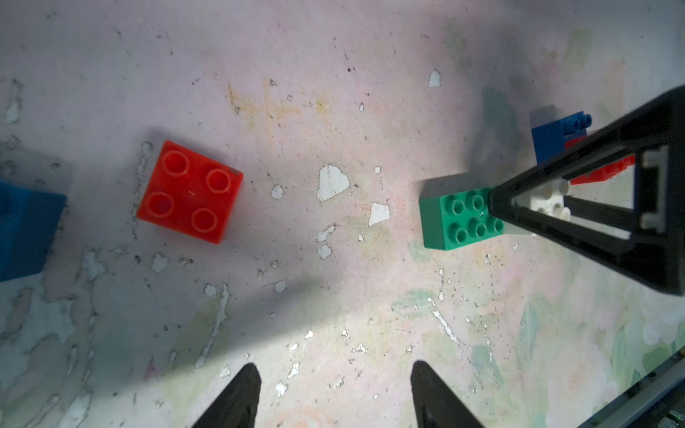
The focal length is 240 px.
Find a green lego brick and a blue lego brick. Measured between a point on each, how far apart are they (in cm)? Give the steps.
Green lego brick: pixel (457, 223), depth: about 14.2 cm
Blue lego brick: pixel (553, 134), depth: about 18.0 cm
Gap across the image: about 11.1 cm
Depth gap = 18.0 - 14.2 = 3.8 cm
Distance = sqrt(gap across the image^2 + depth gap^2) = sqrt(11.1^2 + 3.8^2) = 11.7 cm
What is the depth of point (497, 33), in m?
0.175
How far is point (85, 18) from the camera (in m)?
0.098
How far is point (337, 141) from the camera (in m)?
0.136
